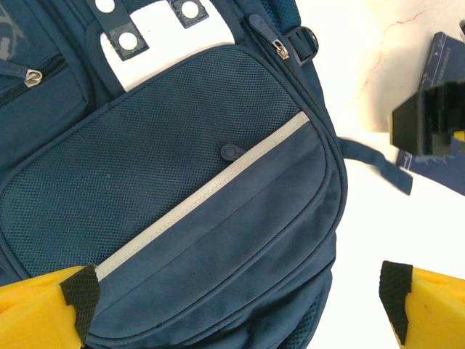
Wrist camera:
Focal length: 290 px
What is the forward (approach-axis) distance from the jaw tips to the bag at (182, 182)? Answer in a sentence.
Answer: The along-axis distance from the fingertips to the bag at (182, 182) works out to 11.6 cm.
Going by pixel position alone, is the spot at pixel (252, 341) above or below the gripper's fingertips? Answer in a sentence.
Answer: In the image, the spot at pixel (252, 341) is below the gripper's fingertips.
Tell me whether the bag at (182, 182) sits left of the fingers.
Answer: Yep.
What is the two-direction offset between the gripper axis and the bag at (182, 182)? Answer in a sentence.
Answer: In the gripper's frame, pointing the fingers straight at the bag at (182, 182) calls for a shift of 3.9 cm left and 2.4 cm down.
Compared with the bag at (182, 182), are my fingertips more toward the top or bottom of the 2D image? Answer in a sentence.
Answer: The fingertips are nearer the bottom of the 2D image than the bag at (182, 182).
